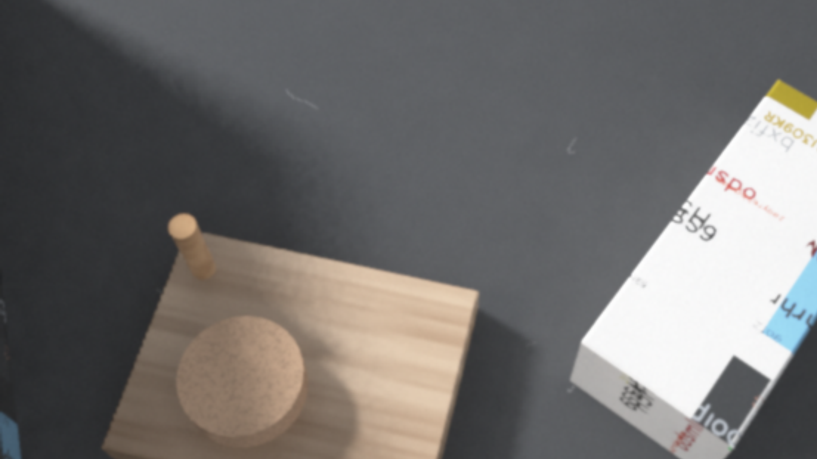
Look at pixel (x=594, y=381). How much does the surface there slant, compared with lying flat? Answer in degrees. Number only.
90

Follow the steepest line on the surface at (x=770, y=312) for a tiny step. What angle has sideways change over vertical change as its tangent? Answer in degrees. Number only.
90

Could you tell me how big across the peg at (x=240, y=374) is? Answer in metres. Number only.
0.03

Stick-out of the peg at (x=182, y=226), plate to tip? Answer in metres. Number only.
0.03

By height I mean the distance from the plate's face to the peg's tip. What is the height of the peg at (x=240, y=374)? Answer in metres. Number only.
0.01

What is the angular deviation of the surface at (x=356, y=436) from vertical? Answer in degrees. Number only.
90

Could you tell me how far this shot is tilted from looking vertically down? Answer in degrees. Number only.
27

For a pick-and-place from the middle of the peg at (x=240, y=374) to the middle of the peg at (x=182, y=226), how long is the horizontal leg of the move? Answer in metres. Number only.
0.04

